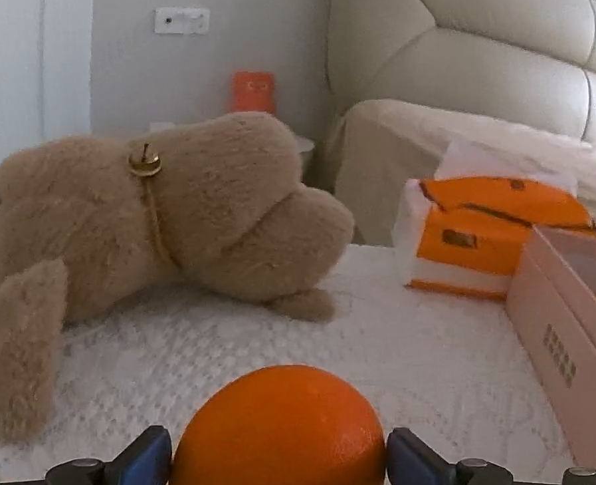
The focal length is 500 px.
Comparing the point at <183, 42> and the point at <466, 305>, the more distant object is the point at <183, 42>.
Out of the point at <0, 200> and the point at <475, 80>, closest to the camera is the point at <0, 200>.
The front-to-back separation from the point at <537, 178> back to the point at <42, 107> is 69.6 cm.
